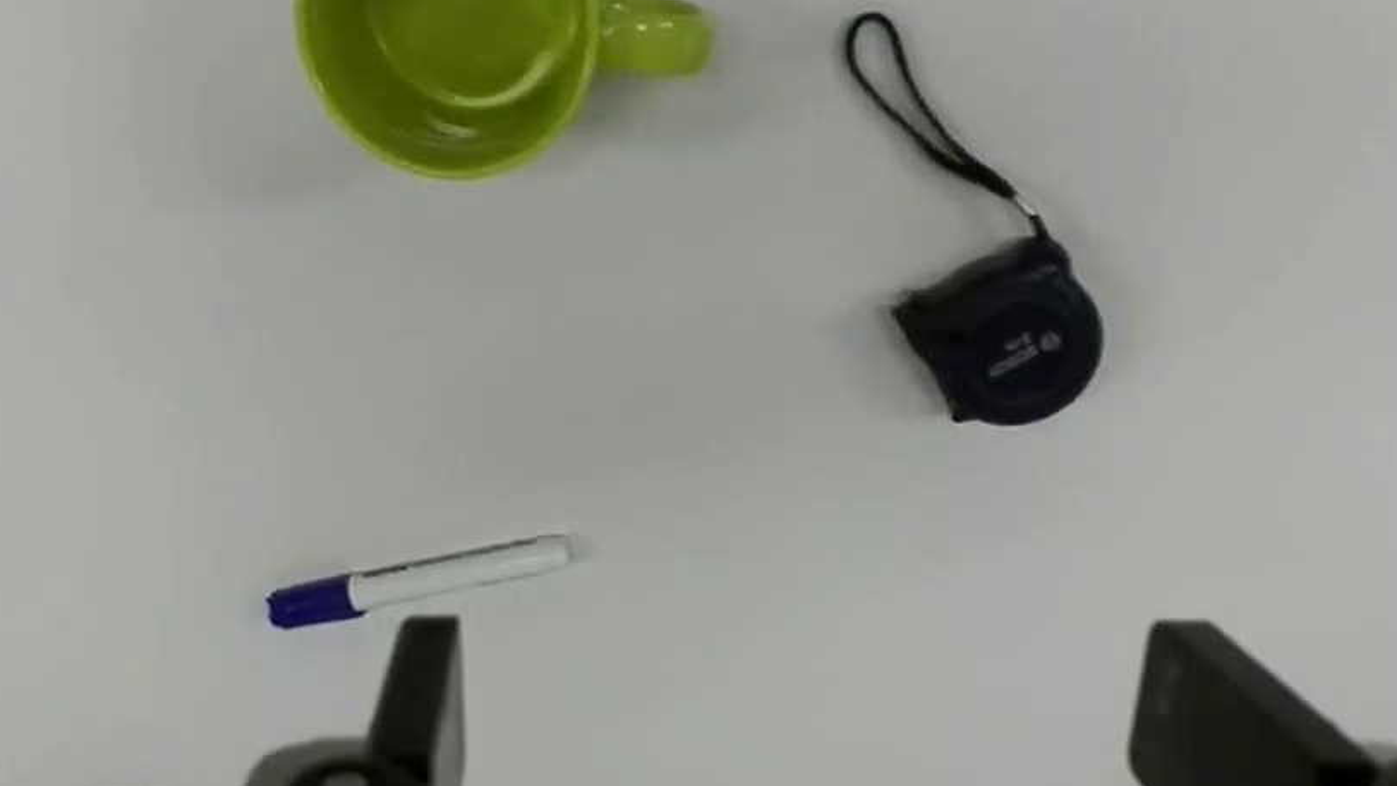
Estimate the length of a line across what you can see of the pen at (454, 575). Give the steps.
True size ≈ 13.4 cm
Endpoints: (268, 611), (571, 553)
Size in the image = sqrt((571 - 268)^2 + (611 - 553)^2) = 309 px
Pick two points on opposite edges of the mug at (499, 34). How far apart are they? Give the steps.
True size ≈ 12.2 cm
Endpoints: (297, 34), (711, 34)
Size in the image = 711 - 297 = 414 px
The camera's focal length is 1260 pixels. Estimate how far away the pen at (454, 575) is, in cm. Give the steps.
Depth = focal length * true size / size in the image = 1260 * 13.4 / 309 = 54.6 cm
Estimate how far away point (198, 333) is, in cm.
50.0
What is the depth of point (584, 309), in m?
0.493
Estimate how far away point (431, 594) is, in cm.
55.4
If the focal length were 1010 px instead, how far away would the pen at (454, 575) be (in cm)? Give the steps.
Depth = focal length * true size / size in the image = 1010 * 13.4 / 309 = 43.8 cm
